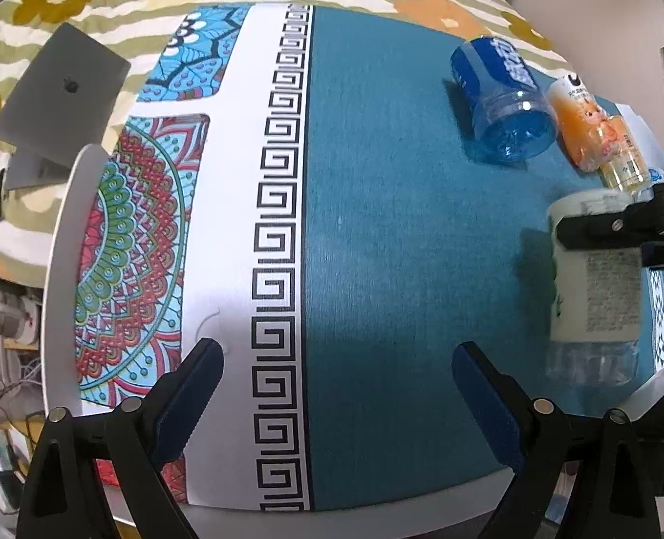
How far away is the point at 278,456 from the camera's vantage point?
0.13 meters

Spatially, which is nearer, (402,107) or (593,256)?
(593,256)

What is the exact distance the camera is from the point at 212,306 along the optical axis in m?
0.14

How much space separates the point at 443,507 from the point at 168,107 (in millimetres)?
307

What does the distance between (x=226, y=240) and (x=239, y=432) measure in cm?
9.9

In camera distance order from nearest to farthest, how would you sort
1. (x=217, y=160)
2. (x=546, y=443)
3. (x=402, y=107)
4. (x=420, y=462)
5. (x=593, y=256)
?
(x=546, y=443) < (x=593, y=256) < (x=420, y=462) < (x=217, y=160) < (x=402, y=107)

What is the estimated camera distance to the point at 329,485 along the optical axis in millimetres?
126

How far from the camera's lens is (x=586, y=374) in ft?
0.52

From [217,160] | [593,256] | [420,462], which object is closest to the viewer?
[593,256]

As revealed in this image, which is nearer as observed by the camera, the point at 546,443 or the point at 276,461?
the point at 546,443

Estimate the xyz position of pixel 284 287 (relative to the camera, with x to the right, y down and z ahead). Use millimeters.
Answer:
(-24, 9, 152)

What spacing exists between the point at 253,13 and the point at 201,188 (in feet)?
0.65

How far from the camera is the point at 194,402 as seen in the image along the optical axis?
3.22 inches

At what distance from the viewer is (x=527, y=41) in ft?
1.84

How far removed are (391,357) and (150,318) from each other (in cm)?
12.8

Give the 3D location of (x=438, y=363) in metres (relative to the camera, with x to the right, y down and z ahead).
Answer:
(0.058, 0.052, 0.153)

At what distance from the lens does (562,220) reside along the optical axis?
12.6 centimetres

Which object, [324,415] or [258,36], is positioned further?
[258,36]

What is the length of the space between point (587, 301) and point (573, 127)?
0.18 m

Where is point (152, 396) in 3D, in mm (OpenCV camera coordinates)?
(-52, 37, 70)

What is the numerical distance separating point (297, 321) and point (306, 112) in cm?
13.2

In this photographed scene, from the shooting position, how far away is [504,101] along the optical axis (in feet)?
0.47

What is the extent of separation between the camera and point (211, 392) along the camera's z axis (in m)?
0.10
